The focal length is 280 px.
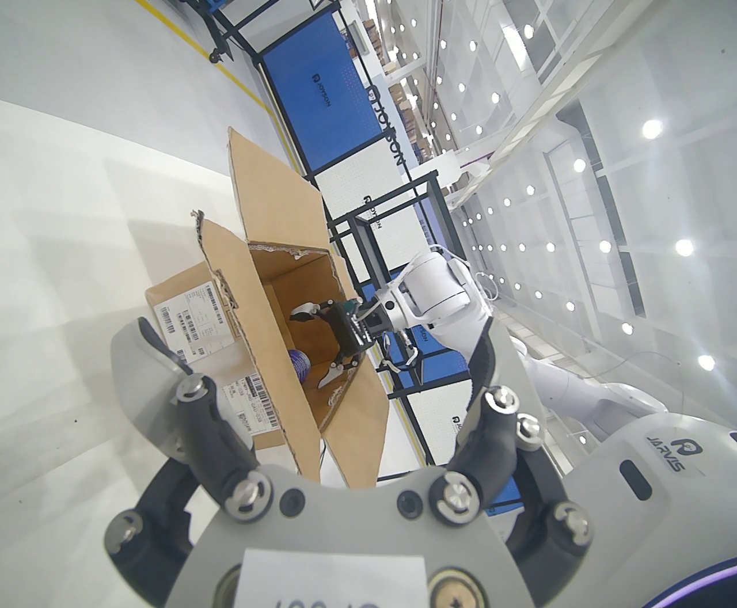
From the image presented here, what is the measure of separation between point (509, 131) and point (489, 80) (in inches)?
35.31

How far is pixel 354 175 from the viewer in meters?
3.139

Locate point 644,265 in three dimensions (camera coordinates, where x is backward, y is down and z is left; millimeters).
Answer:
(-3769, -649, -4291)

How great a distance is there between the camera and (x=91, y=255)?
0.951 ft

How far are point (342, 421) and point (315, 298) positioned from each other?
0.999 feet

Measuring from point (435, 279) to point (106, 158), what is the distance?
0.485 metres

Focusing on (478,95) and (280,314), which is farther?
(478,95)

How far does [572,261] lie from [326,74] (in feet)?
15.736

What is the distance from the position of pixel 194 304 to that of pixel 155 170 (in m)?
0.267

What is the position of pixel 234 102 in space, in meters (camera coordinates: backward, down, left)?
(-2.266, -1.769, 1.010)

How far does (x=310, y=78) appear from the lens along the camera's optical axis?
2.999m

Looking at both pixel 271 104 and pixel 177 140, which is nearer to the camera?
pixel 177 140

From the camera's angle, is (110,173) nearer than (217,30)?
Yes

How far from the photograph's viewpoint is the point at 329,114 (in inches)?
119.91

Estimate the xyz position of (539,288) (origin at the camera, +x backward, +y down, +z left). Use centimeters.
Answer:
(-569.4, -43.2, -394.2)

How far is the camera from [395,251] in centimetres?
324.1

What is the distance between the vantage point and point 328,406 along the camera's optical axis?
370 mm

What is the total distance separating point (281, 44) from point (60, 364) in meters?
4.151

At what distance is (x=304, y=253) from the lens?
46.7cm

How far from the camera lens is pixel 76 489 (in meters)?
0.206

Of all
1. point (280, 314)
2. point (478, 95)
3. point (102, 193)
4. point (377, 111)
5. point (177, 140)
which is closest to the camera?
point (102, 193)

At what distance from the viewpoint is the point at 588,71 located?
330.5 centimetres

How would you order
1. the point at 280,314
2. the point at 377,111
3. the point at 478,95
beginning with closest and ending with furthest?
the point at 280,314
the point at 377,111
the point at 478,95
